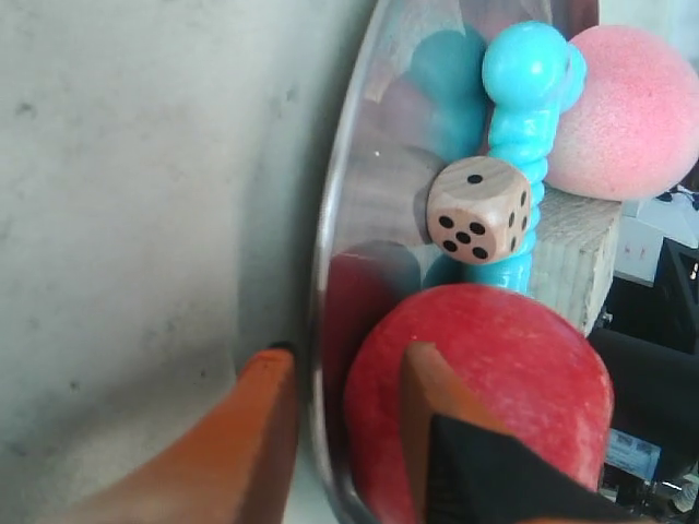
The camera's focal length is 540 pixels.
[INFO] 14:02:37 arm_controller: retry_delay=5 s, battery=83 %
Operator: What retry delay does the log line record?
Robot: The log line records a retry delay of 5 s.
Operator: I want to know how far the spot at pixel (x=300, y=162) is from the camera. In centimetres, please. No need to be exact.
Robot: The distance from the camera to the spot at pixel (x=300, y=162) is 13 cm.
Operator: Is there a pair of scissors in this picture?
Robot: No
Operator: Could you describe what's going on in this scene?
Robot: A shiny metal container on a pale grey surface holds a mix of objects, including a round red item, a wooden die, a glossy turquoise piece with a knobbly shape, a pink ball-like thing and a block of wood. Two orange gripper fingers reach in from the bottom of the view. Some dark equipment is visible off to the right.
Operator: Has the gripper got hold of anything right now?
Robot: Its fingers are on either side of the metal container's rim, but it isn't clear whether they are gripping it.
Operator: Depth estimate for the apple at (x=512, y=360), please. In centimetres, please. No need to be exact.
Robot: The apple at (x=512, y=360) appears at a camera distance of 14 cm.
